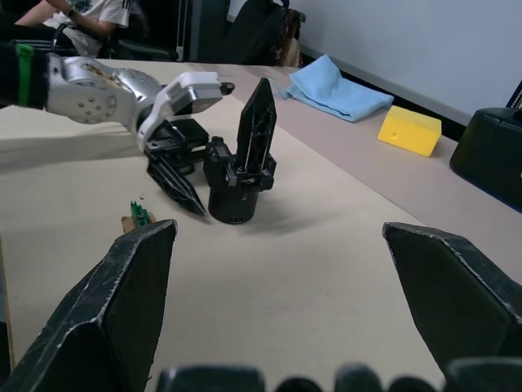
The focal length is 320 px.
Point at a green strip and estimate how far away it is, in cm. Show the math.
Location: (24, 51)
Endpoints: (25, 45), (25, 106)
Apparent size = 106 - 45 = 61 px
Real size ≈ 5.4 cm
Distance from the camera = focal length · real size / apparent size = 320 · 5.4 / 61 = 28.3 cm
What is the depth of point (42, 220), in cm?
26.0
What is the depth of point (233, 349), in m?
0.198
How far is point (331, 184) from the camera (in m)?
0.406
